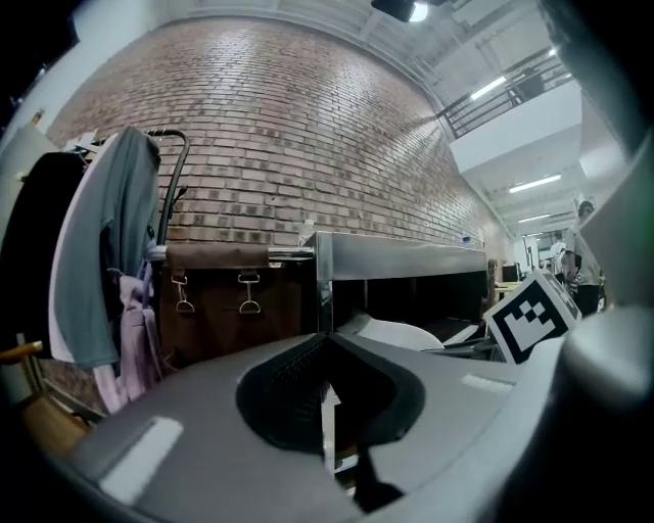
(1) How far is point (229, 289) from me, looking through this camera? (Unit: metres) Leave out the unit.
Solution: 0.203
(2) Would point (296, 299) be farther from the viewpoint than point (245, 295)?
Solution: Yes.
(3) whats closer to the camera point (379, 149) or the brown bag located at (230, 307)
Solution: brown bag located at (230, 307)
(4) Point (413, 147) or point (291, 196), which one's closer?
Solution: point (291, 196)
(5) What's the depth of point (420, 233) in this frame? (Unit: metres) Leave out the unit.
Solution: 1.068
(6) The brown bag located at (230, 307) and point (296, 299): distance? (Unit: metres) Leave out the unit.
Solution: 0.105
